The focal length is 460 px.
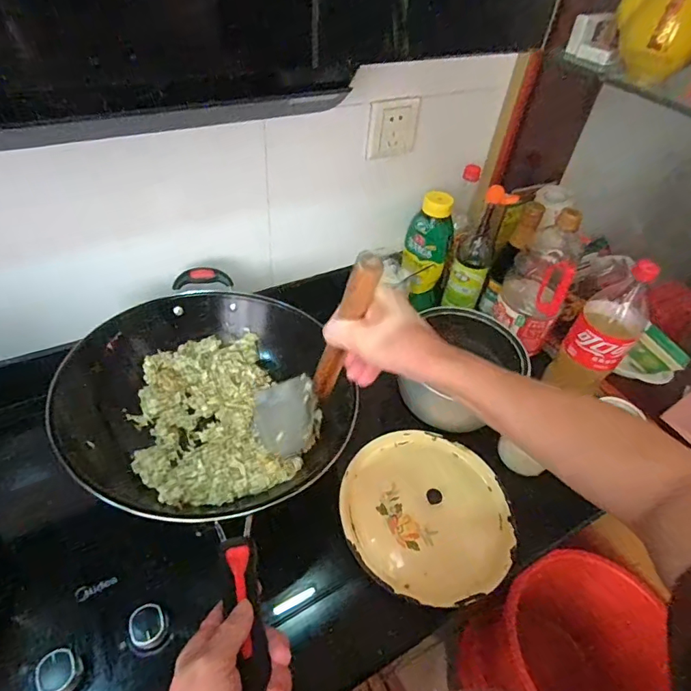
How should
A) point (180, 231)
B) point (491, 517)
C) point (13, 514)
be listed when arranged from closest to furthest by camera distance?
point (13, 514) < point (491, 517) < point (180, 231)

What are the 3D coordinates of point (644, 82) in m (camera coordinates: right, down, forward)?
(0.439, -0.387, 0.673)

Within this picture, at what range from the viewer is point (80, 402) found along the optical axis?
22.62 inches

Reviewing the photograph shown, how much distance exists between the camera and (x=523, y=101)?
2.579ft

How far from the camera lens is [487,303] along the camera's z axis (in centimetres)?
93.4

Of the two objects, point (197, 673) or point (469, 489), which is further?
point (469, 489)

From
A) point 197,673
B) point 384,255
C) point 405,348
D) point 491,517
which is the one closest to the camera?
point 197,673

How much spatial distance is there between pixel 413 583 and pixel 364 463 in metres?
0.177

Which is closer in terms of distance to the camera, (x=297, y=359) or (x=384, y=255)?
(x=297, y=359)

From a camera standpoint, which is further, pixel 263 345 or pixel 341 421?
pixel 263 345

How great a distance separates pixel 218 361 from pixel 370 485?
29.2 cm

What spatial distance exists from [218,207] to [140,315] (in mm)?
277

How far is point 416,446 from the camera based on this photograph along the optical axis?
72.8cm

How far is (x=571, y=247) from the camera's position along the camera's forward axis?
0.752m

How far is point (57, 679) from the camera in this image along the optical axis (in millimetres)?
504

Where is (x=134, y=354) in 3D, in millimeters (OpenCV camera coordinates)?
(-295, 12, 640)

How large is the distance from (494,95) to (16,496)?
939 mm

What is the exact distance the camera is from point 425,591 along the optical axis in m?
0.578

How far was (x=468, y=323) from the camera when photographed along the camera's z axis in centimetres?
81.7

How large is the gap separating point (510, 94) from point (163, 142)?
1.918ft

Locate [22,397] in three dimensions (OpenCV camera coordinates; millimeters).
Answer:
(-431, 70, 612)

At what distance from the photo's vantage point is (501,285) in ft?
2.874

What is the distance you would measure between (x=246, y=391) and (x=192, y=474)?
0.467 ft
